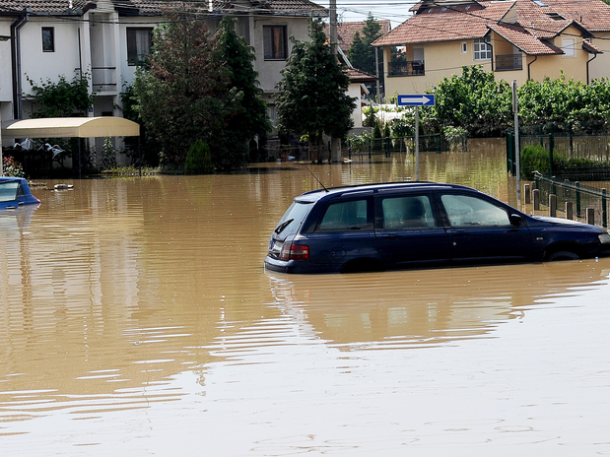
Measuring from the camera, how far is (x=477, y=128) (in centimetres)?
5937

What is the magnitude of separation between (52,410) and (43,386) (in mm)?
877

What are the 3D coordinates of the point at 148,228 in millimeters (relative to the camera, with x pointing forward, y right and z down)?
(24178, -3468, -11)

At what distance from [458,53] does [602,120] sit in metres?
19.2

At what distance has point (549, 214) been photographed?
963 inches

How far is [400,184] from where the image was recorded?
50.6 ft

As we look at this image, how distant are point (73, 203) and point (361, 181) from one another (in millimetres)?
10845

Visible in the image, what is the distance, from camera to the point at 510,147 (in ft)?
122

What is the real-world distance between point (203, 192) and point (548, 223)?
20312mm

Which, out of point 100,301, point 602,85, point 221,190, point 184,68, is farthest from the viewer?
point 602,85

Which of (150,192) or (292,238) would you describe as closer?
(292,238)

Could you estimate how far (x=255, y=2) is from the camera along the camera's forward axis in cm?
5322

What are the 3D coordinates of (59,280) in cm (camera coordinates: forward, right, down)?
(1624, -365, 77)

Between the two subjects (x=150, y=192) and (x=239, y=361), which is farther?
(x=150, y=192)

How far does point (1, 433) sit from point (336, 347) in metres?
3.78

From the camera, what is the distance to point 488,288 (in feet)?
45.9

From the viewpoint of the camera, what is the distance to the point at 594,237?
53.0 feet

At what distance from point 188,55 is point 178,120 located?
9.37ft

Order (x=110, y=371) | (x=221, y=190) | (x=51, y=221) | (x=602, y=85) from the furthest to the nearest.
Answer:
(x=602, y=85) → (x=221, y=190) → (x=51, y=221) → (x=110, y=371)

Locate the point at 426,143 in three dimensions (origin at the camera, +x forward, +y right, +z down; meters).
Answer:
(55.61, 6.17, -4.34)

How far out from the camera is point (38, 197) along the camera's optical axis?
114ft

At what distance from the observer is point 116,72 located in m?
50.3

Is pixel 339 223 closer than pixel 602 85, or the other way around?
pixel 339 223
